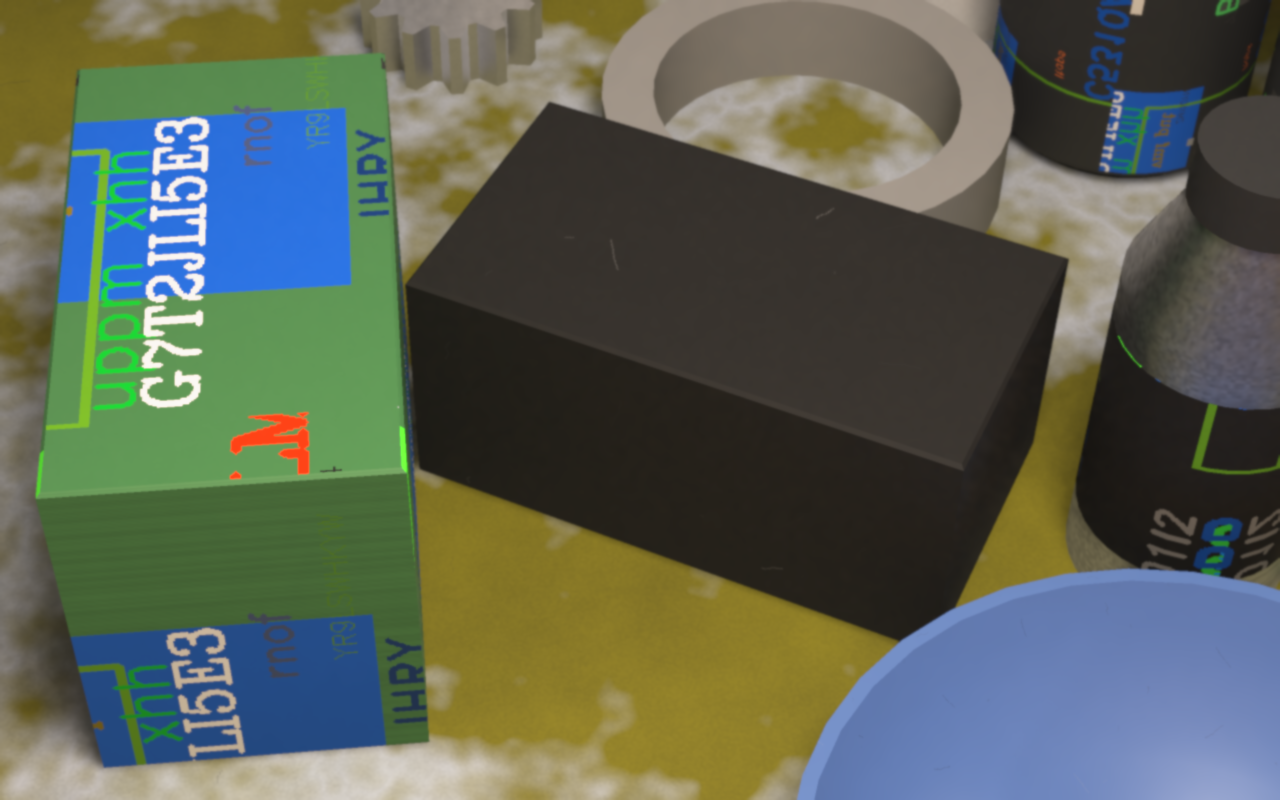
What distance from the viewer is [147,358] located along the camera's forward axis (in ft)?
1.41

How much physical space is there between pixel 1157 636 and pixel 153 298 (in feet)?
0.67

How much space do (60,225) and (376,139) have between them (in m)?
0.14

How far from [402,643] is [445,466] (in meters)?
0.08

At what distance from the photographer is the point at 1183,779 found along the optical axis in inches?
17.97

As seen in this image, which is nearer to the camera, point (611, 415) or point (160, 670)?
point (160, 670)

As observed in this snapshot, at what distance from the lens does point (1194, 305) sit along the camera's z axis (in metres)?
0.44

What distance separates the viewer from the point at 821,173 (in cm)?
59.5

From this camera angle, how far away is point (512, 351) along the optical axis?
0.48 m

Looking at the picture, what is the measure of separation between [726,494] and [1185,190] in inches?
4.35

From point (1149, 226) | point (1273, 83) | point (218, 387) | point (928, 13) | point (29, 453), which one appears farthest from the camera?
point (928, 13)

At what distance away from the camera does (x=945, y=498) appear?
17.85 inches

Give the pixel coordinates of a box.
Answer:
(234, 414)

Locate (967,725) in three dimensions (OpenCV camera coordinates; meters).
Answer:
(0.063, 0.062, 0.450)

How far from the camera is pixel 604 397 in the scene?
47.7 cm

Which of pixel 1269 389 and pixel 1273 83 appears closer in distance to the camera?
pixel 1269 389

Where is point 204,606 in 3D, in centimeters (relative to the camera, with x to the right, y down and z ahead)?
(-8.0, 3.8, 43.2)

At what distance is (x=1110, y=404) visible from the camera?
18.44 inches
